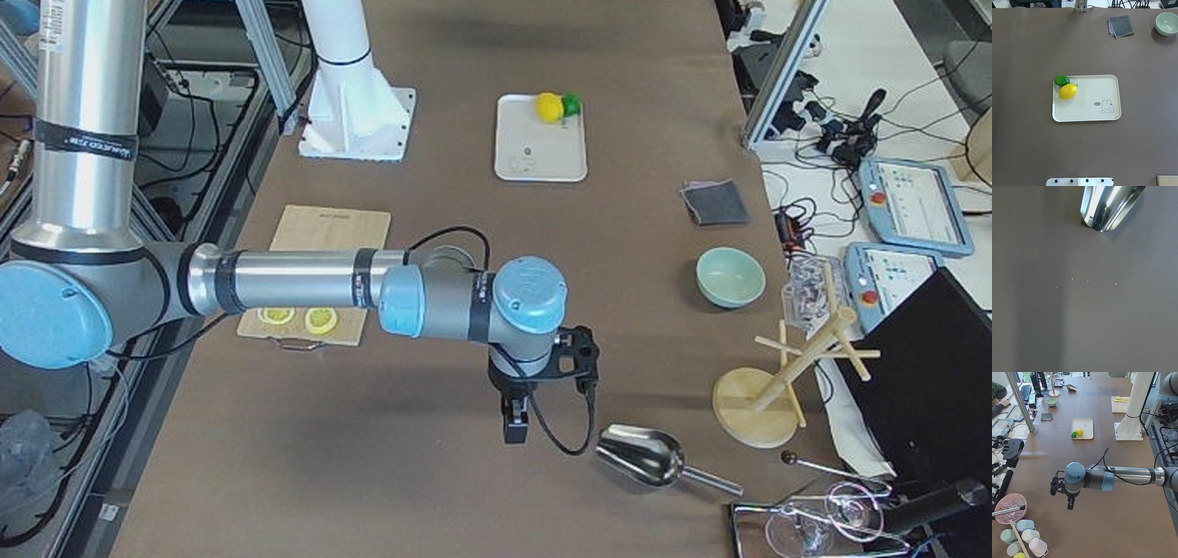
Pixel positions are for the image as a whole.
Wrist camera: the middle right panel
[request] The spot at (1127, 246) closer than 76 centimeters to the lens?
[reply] Yes.
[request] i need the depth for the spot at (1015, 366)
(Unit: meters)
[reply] ~0.338 meters.
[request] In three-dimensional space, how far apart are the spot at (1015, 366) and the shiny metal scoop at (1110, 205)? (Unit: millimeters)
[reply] ~335 millimeters.
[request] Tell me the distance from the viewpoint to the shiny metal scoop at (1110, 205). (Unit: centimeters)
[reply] ~29.0 centimeters.
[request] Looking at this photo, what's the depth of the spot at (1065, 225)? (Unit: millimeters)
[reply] ~313 millimeters.
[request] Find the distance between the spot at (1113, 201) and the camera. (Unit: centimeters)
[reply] ~28.9 centimeters.
